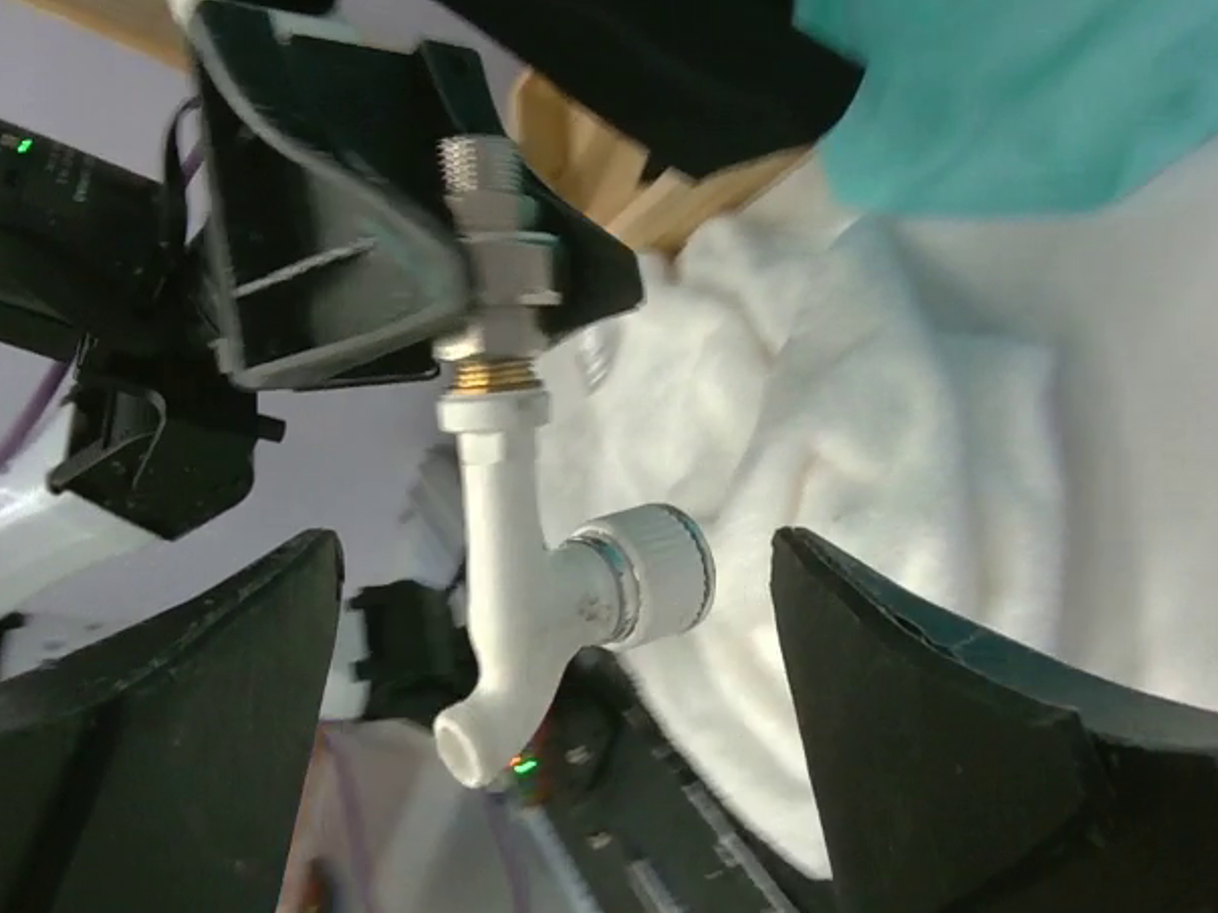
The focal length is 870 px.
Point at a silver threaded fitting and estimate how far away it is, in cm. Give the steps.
Pixel: (480, 156)
Opposite edges: (442, 164), (523, 164)
Size in pixels = 523 - 442 = 81 px
Real size: about 2.1 cm
Distance = focal length * real size / size in pixels = 870 * 2.1 / 81 = 22.6 cm
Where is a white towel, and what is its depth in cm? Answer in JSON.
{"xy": [789, 412], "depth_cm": 37.1}
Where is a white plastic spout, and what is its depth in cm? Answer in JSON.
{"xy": [618, 589], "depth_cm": 22.3}
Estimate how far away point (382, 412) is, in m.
0.856
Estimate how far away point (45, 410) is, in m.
0.362
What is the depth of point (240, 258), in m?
0.218
